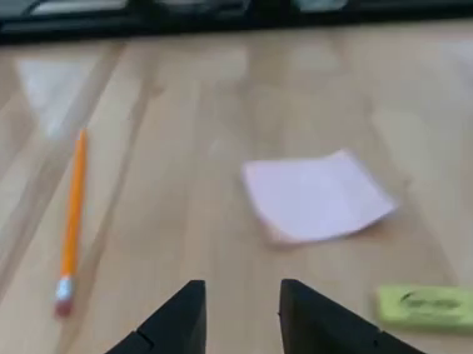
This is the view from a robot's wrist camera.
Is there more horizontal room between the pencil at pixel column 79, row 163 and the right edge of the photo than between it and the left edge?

yes

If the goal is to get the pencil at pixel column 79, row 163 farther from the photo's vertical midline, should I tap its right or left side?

right

